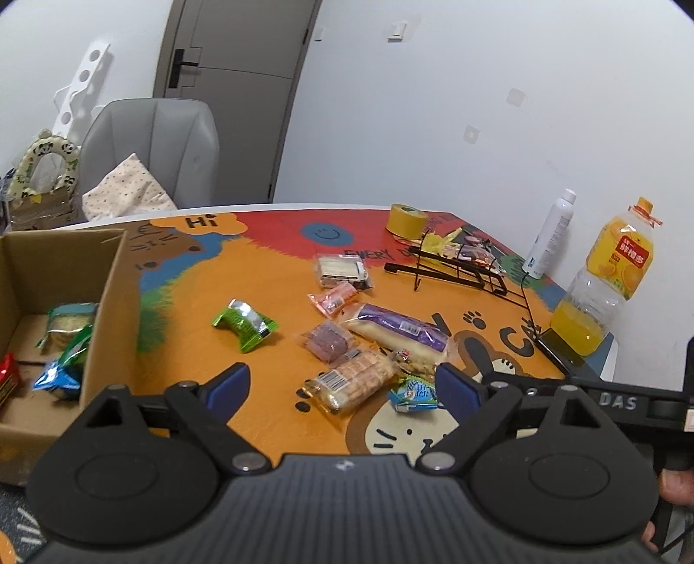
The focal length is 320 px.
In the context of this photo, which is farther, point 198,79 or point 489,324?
point 198,79

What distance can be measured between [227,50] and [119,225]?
1.615 metres

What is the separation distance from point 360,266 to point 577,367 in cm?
38.9

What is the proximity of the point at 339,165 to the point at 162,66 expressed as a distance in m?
1.175

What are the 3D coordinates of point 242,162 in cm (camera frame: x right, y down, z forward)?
(-65.6, -82.6, 190.8)

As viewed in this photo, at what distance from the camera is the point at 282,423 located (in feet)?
0.826

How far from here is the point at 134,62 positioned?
1.133 metres

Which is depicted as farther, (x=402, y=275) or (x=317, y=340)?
(x=402, y=275)

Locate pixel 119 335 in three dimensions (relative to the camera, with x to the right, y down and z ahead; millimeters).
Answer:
(-162, 33, 191)

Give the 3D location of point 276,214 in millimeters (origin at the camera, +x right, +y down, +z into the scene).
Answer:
(-128, -145, 598)

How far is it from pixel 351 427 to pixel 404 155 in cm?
111.9

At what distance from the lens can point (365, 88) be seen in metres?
1.265

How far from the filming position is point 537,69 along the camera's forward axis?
653 mm

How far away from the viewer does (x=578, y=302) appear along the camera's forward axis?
1.472ft

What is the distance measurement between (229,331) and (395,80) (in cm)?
124.6

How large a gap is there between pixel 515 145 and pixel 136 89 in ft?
6.014

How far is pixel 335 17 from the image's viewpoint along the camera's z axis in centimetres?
134.6

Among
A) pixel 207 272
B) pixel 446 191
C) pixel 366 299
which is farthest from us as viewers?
pixel 446 191

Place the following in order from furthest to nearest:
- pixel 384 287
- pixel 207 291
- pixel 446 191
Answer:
pixel 446 191 → pixel 384 287 → pixel 207 291

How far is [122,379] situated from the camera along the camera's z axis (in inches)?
7.07

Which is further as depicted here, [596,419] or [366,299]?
[366,299]

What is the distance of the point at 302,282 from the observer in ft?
1.410

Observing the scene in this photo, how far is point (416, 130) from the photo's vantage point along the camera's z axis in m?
1.086
